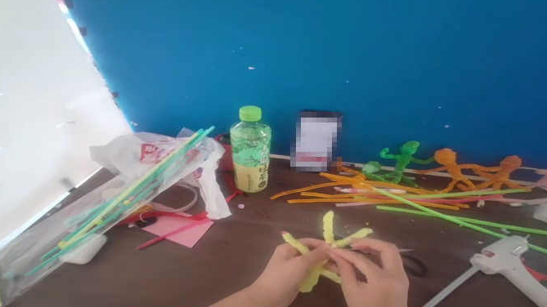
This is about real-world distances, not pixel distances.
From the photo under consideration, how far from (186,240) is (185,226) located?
0.030 meters

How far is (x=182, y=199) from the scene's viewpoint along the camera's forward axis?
457 mm

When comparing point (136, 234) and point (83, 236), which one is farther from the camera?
point (136, 234)

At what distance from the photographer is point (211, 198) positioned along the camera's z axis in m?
0.385

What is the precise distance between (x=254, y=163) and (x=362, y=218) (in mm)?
224

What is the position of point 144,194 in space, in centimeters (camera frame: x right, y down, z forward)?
(-20.4, 8.7, 39.7)

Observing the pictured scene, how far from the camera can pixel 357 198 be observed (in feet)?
1.552

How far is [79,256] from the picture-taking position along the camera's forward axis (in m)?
0.330

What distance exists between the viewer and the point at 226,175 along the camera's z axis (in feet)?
1.624

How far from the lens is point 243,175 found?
17.42 inches

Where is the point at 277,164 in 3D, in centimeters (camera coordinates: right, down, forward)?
(0.7, 3.2, 54.8)

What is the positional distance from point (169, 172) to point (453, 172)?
51.5cm

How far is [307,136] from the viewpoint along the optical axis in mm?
474

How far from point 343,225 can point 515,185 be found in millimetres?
347

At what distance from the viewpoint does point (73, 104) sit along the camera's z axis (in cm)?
44.0

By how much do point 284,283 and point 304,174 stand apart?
29.3 centimetres

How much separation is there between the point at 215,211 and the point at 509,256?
0.423m

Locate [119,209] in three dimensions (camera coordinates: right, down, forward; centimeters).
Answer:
(-23.8, 11.5, 38.3)

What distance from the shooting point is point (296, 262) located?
0.937ft
